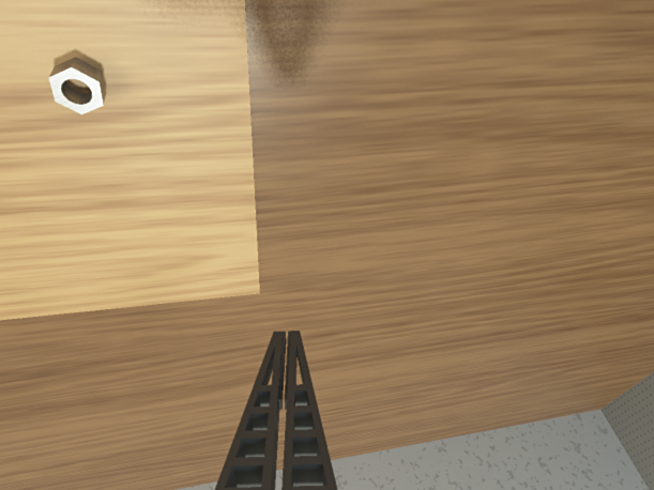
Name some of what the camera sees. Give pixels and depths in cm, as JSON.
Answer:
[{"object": "nut", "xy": [73, 95], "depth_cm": 19.4}]

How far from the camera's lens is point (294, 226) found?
0.962ft

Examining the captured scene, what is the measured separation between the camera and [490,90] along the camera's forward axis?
0.241 meters

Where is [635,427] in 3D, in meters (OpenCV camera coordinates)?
(0.543, 0.322, 0.764)

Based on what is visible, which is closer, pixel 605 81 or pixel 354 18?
pixel 354 18

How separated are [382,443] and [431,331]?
14.96 inches

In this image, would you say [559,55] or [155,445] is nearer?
[559,55]

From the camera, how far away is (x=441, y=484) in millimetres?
740

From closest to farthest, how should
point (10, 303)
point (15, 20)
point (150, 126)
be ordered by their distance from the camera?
point (15, 20) → point (150, 126) → point (10, 303)

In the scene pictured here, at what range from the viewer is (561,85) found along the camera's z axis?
0.247 m

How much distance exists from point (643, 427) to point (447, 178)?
0.746 metres

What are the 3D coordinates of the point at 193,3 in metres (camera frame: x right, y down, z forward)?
(-0.056, -0.101, 0.180)

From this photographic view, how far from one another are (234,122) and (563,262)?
326mm

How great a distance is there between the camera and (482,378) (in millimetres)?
587

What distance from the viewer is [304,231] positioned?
29.9cm

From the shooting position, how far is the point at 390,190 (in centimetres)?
28.5

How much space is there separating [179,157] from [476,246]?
0.786 ft

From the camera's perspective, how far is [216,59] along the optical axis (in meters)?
0.199
